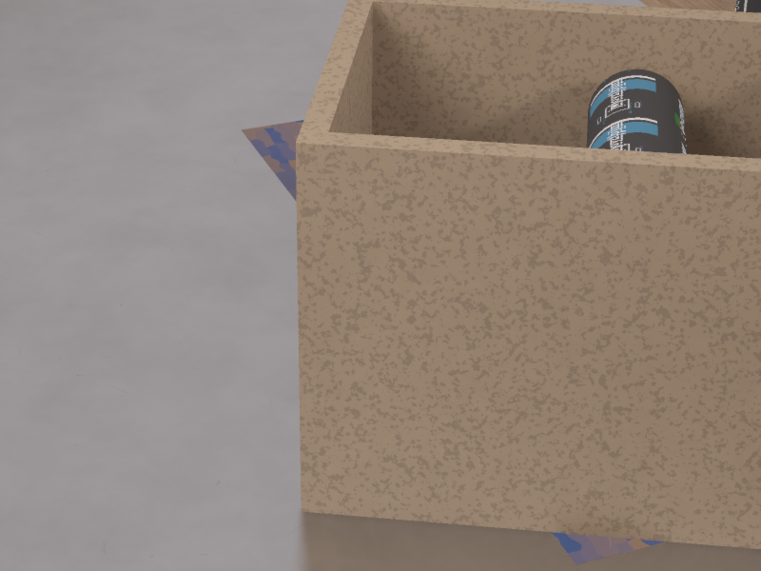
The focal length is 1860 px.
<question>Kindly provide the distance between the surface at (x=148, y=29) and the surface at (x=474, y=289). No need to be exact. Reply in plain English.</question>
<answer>A string stretched from the surface at (x=148, y=29) to the surface at (x=474, y=289) would measure 74 centimetres.</answer>
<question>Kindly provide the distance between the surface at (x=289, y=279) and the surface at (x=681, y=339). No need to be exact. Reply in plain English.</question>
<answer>A string stretched from the surface at (x=289, y=279) to the surface at (x=681, y=339) would measure 36 centimetres.</answer>
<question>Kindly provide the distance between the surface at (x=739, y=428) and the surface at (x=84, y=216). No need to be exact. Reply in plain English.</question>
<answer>A string stretched from the surface at (x=739, y=428) to the surface at (x=84, y=216) would measure 53 centimetres.</answer>
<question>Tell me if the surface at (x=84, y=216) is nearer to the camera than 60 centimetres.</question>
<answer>no</answer>
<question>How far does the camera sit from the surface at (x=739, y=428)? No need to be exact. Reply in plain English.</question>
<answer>Looking through the camera, the surface at (x=739, y=428) is about 94 centimetres away.</answer>
